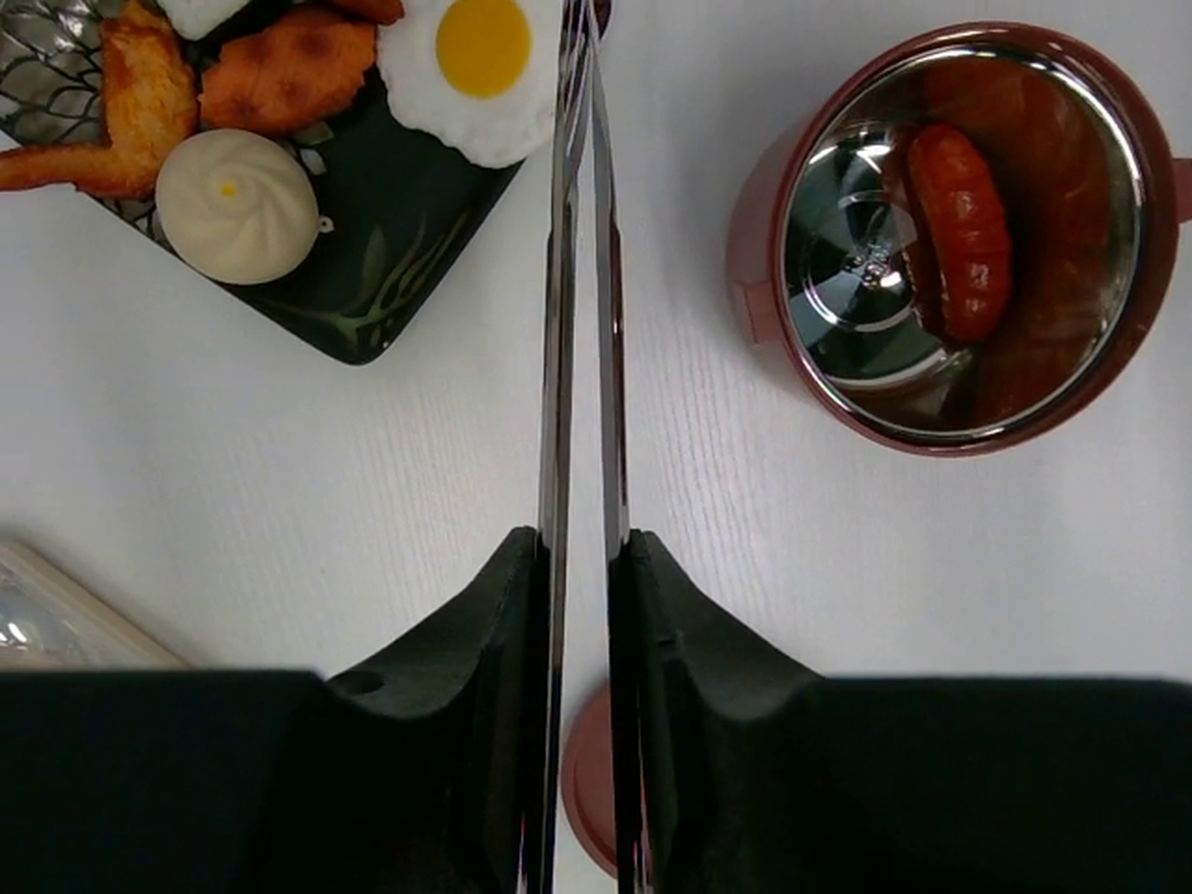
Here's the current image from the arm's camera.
Query: From the camera's view, which way should the white egg at (466, 75) not be slid if it is meant to get closer to the red sausage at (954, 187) sideways: right or left? Format: JSON
Result: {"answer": "left"}
Query: With the origin at the white egg at (466, 75) and x increasing to the right in the image, is the red sausage's x coordinate negative or positive? Format: JSON
Result: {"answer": "positive"}
